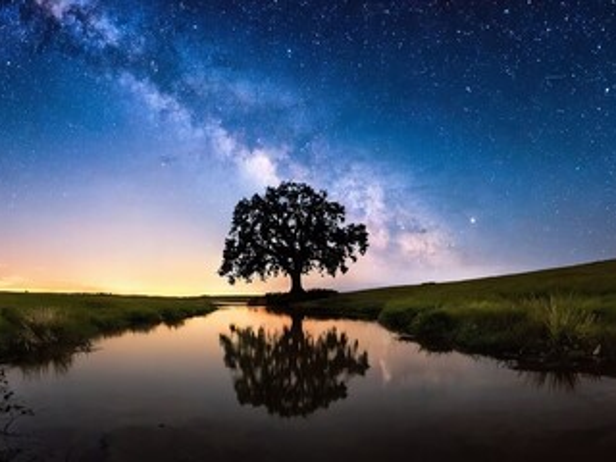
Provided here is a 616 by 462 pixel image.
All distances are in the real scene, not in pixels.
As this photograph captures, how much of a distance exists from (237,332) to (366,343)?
27.6ft

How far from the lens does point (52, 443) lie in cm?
868

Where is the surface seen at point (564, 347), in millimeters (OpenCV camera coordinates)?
(6960, 3166, 16980)

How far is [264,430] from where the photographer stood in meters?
9.54

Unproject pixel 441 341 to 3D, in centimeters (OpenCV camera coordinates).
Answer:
(484, 402, 2257)

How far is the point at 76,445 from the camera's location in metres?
8.59

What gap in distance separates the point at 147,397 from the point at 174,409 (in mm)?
1402

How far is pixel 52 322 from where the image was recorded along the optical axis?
24.4 meters

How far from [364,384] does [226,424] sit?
15.3ft

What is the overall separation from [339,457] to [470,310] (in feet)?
57.7

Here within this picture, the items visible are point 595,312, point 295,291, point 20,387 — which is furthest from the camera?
point 295,291

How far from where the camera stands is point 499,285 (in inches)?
1831

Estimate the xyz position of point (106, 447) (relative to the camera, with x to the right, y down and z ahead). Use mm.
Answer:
(-2809, 3021, 8515)

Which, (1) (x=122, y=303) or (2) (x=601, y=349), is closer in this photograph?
(2) (x=601, y=349)

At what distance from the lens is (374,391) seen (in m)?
12.8

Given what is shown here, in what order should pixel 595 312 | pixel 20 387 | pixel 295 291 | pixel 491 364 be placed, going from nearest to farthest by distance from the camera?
1. pixel 20 387
2. pixel 491 364
3. pixel 595 312
4. pixel 295 291

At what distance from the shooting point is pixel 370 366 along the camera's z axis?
16.5 m

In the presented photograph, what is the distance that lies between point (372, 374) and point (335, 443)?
6.50m

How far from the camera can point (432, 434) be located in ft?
30.4

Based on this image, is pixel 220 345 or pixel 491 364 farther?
pixel 220 345

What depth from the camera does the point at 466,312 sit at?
2455cm

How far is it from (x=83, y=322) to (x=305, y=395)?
18.7m

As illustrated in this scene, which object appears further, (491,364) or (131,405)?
(491,364)
